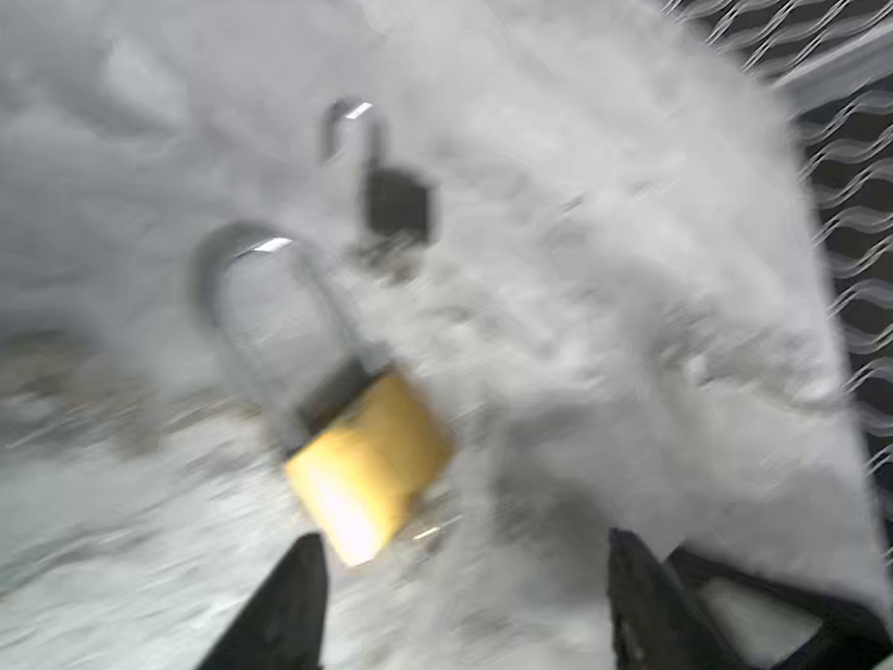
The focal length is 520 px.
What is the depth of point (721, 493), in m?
0.361
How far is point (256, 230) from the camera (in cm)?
20.4
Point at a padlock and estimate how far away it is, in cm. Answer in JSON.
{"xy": [368, 446], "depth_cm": 19.7}
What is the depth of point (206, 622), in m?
0.166
